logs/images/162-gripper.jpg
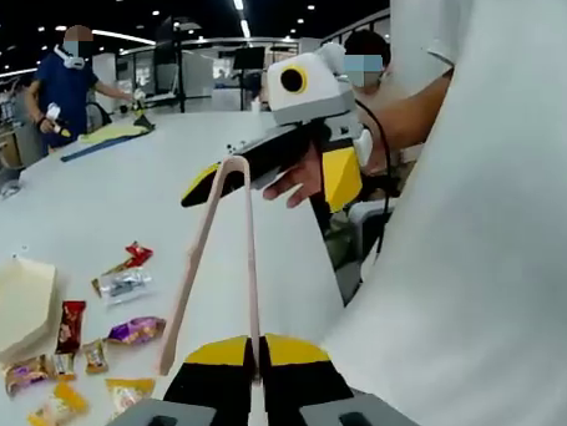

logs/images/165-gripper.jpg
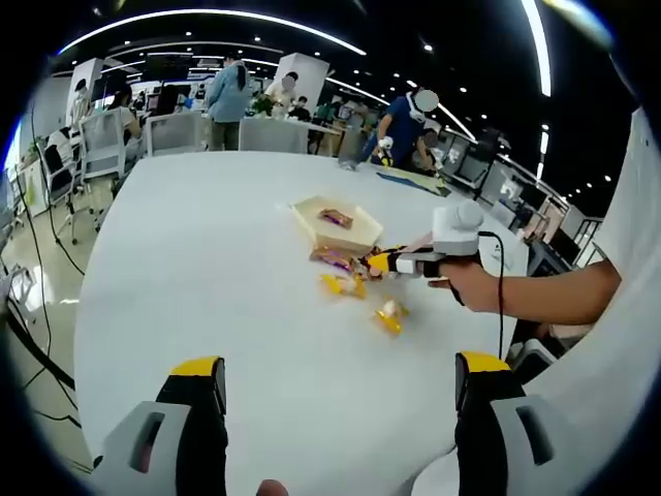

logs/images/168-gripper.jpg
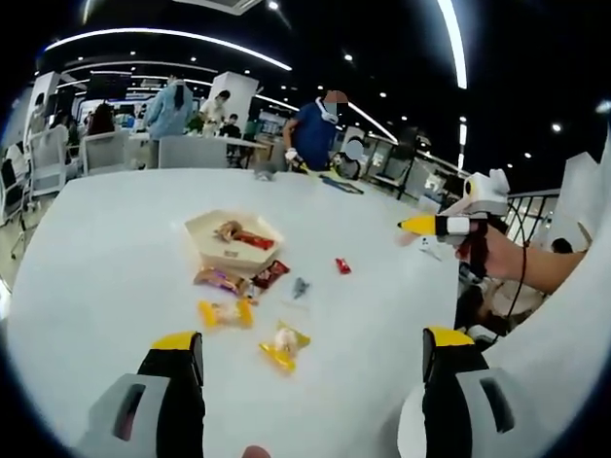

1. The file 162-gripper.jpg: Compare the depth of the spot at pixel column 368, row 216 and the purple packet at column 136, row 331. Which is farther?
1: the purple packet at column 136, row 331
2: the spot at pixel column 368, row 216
2
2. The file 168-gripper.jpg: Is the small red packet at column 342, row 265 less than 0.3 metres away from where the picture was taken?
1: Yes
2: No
2
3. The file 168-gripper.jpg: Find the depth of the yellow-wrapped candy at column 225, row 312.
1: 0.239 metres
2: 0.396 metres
1
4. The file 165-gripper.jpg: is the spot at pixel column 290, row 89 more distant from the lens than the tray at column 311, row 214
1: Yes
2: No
1
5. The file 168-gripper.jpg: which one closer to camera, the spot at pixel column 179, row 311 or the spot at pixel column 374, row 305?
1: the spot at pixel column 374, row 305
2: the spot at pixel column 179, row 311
2
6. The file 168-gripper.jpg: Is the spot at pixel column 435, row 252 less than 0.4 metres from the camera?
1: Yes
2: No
2
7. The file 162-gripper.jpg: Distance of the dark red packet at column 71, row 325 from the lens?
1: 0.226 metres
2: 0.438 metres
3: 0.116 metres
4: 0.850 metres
1
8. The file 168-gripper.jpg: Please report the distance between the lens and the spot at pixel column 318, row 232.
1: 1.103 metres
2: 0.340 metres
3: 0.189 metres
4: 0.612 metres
4
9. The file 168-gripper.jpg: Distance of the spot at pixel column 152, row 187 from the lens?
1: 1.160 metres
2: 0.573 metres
2
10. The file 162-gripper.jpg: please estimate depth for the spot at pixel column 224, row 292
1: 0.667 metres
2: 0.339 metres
2
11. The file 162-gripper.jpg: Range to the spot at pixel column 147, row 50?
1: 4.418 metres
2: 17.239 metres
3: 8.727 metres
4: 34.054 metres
1
